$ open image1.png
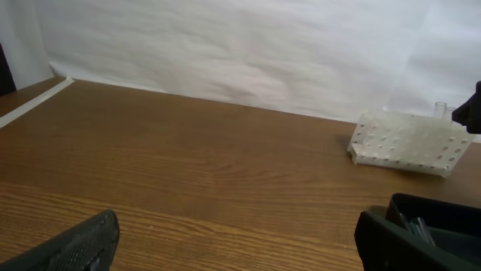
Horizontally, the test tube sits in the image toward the right.
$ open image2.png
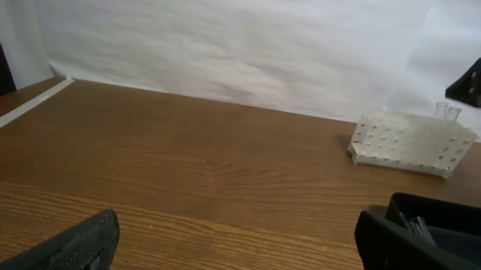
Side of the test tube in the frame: right.
